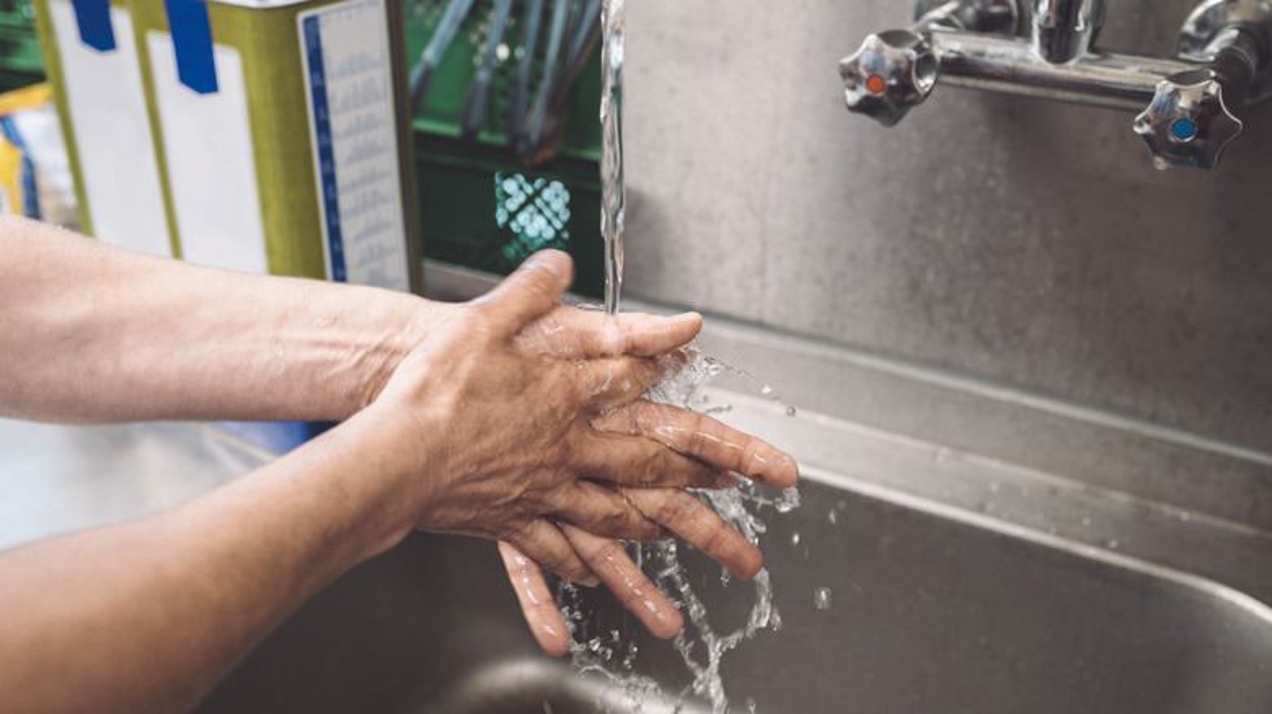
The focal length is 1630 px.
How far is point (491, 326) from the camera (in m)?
0.898
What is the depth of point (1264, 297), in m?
0.963
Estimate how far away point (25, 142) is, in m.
1.206
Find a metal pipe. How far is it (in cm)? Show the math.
Location: (1049, 77)
Edges: (935, 51), (1192, 67)
Apparent size = sqrt((1192 - 935)^2 + (67 - 51)^2) = 257 px
Real size ≈ 13.7 cm
Depth = focal length * real size / apparent size = 1630 * 13.7 / 257 = 86.9 cm
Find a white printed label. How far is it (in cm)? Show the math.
Location: (211, 162)
Edges: (170, 35), (234, 269)
Apparent size = sqrt((234 - 170)^2 + (269 - 35)^2) = 243 px
Real size ≈ 15.6 cm
Depth = focal length * real size / apparent size = 1630 * 15.6 / 243 = 104.6 cm
